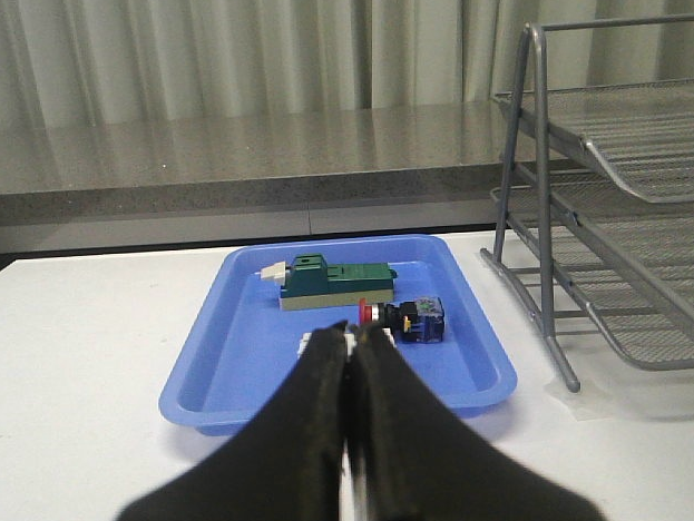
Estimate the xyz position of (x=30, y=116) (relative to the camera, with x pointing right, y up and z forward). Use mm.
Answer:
(-734, 335, 1263)

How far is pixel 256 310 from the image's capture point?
582 mm

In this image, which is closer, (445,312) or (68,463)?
(68,463)

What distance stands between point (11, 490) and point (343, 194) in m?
0.49

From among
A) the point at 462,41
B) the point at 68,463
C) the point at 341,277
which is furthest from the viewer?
the point at 462,41

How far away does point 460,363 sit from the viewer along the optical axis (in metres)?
0.47

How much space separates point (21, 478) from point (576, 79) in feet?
4.05

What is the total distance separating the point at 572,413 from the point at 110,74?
1.17 meters

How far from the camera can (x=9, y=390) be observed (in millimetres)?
486

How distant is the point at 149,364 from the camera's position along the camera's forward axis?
0.51 metres

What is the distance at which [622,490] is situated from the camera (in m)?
0.34

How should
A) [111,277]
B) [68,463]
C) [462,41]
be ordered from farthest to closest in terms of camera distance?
[462,41]
[111,277]
[68,463]

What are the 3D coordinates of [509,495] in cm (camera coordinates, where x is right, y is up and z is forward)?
(1.8, -2.6, 6.1)

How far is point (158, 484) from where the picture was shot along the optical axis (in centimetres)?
37.5

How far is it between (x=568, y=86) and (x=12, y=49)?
1242 millimetres

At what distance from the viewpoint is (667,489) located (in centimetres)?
34.1

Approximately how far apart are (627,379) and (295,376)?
420mm

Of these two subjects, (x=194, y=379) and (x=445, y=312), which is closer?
(x=194, y=379)

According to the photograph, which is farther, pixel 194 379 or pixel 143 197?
pixel 143 197

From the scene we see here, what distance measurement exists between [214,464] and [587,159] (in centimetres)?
38.6

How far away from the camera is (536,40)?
43.4 cm

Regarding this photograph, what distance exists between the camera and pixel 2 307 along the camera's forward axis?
0.64m

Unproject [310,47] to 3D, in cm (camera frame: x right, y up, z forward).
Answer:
(-8.0, 46.7, 118.0)
